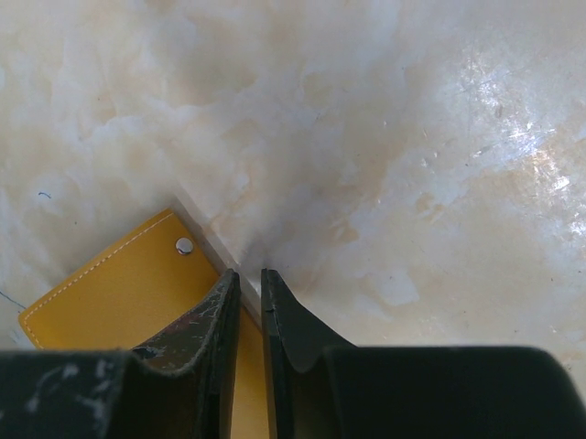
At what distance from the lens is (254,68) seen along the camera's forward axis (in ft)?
0.43

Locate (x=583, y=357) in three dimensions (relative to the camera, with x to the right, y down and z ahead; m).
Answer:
(0.093, 0.044, 0.133)

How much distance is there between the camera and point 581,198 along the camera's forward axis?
121mm

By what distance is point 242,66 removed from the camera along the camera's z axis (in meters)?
0.13

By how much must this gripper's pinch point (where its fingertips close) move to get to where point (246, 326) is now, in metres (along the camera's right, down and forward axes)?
(-0.003, 0.022, 0.011)

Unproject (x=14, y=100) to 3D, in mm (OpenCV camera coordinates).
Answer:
(-118, -51, 157)

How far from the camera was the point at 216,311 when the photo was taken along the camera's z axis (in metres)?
0.10

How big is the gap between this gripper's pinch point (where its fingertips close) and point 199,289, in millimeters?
22

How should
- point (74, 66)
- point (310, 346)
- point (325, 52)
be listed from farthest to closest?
1. point (74, 66)
2. point (325, 52)
3. point (310, 346)

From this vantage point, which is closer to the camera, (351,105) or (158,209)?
(351,105)

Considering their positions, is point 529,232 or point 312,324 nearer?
point 312,324

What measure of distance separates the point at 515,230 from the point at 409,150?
4.1 centimetres

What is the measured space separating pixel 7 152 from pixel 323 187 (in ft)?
0.46

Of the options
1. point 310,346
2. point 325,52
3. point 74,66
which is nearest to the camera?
point 310,346

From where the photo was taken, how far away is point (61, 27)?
14.4 cm

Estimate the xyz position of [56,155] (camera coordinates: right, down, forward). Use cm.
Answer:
(-10.0, -2.7, 15.9)

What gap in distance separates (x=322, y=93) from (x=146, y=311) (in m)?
0.10

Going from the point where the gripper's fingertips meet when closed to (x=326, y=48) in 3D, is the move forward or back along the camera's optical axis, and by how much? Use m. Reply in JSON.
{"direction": "back", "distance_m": 0.023}

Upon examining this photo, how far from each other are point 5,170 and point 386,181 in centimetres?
16.5

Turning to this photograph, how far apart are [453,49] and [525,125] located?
30mm

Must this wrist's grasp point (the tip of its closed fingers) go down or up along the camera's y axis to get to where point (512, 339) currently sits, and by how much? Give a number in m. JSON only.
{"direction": "down", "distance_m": 0.019}

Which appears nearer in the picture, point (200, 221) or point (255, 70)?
point (255, 70)

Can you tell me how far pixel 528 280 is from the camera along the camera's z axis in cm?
13.1

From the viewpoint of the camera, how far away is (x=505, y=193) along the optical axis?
4.93 inches

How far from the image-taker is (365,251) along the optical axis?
0.14 meters

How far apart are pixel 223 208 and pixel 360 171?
5.2 centimetres

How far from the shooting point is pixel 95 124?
5.96 inches
